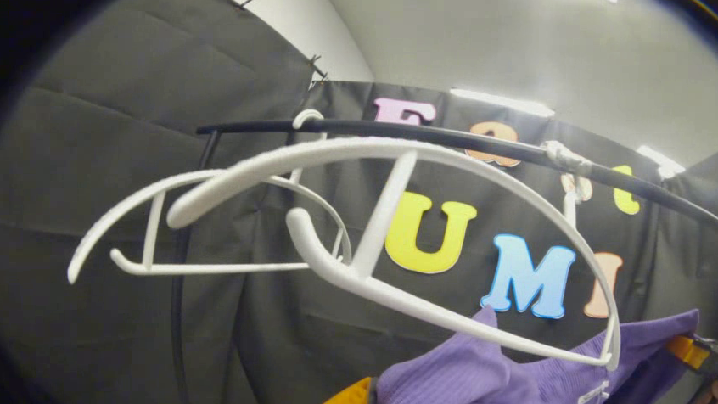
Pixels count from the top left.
point (284, 272) depth value	946 mm
distance from camera to point (227, 333)	865 mm
point (473, 232)–point (227, 333) distance	1058 mm
point (430, 109) distance from viewpoint	1185 mm
Euclidean point (229, 400)–point (513, 61)	3522 mm
